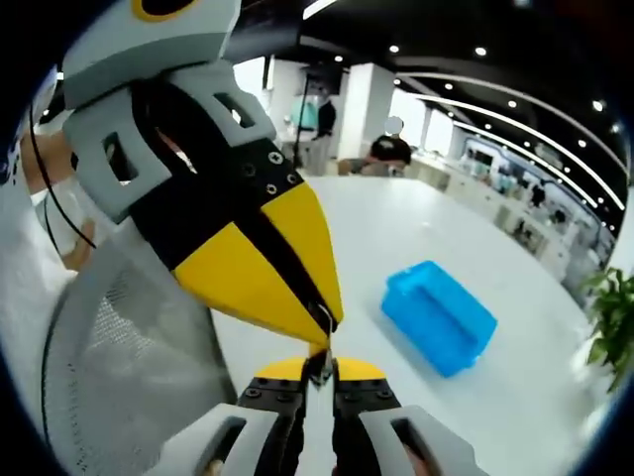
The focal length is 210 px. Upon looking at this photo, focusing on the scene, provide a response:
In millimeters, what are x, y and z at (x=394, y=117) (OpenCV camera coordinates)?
(870, -1577, 1957)

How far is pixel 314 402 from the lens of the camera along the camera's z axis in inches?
7.10

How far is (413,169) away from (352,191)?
118.70 inches

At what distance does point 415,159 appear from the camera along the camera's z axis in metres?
2.97

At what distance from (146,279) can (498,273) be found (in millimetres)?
825

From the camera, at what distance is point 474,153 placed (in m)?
3.60

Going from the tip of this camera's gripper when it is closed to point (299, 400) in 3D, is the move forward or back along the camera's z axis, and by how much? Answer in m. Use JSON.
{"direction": "back", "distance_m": 0.064}

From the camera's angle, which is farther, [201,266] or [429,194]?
[429,194]

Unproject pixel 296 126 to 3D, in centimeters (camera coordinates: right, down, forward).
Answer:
(-22.5, -121.7, 174.5)

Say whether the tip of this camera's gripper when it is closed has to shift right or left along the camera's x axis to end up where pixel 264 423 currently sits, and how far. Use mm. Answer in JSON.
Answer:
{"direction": "left", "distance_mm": 20}

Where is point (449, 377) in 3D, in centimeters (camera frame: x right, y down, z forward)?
(17.5, 16.8, 20.6)

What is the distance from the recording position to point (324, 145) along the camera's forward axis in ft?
7.48

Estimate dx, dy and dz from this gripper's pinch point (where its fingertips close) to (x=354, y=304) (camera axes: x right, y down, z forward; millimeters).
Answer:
(47, 16, 176)

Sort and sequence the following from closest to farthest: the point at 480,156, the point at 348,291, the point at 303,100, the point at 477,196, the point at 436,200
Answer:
1. the point at 348,291
2. the point at 436,200
3. the point at 303,100
4. the point at 477,196
5. the point at 480,156

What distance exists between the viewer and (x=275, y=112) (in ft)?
11.35

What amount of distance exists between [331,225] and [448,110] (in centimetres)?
621.5

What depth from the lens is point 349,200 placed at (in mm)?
644

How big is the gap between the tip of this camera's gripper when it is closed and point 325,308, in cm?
6.3

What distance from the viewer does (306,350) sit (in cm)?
23.2

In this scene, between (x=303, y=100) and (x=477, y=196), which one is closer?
(x=303, y=100)

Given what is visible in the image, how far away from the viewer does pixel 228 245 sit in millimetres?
57

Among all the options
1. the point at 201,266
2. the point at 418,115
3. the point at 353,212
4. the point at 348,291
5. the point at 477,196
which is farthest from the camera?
the point at 418,115

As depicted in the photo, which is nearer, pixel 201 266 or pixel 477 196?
pixel 201 266

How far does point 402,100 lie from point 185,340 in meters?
5.59

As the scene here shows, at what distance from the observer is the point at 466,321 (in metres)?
0.27

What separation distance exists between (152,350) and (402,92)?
5.62 m

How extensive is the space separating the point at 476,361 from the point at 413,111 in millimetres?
5703
